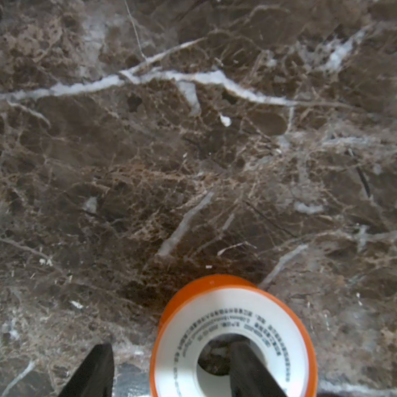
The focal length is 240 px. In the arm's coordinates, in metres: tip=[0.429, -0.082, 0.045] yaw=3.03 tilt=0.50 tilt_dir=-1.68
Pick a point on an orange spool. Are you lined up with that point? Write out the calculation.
Orange spool: at (233, 324)
Spot straight below the gripper: (170, 341)
Gap right in the picture ≈ 0.027 m
Gap up in the picture ≈ 0.007 m
Picture right, in the arm's axes = (cos(yaw), sin(yaw)) = (cos(3.03), sin(3.03)) = (-0.994, 0.111)
Picture up, in the arm's axes = (-sin(yaw), cos(yaw)) = (-0.111, -0.994)
Move = gap right * picture right + gap up * picture up = 0.027 * (-0.994, 0.111) + 0.007 * (-0.111, -0.994) = (-0.028, -0.004) m
New position = tip + move = (0.429, -0.082) + (-0.028, -0.004) = (0.401, -0.086) m
Length of the move = sqrt((-0.028)^2 + (-0.004)^2) = 0.028 m
Lined up (within 0.02 m)? 0.028 >= 0.02, so no
